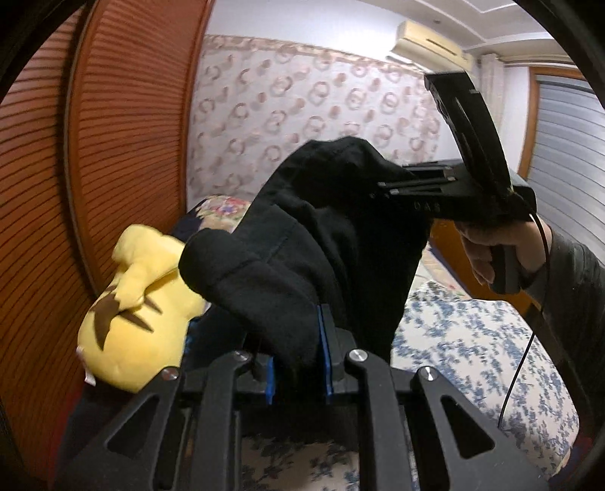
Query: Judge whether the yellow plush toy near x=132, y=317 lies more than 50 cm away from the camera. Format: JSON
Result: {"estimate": false}
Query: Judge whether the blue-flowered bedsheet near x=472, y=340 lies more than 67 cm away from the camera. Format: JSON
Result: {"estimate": false}
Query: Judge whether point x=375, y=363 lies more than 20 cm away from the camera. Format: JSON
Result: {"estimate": false}
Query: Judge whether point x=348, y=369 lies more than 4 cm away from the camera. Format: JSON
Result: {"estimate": true}
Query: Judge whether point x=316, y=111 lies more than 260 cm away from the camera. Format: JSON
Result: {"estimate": false}
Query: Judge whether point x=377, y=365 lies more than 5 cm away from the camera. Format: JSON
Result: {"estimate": true}
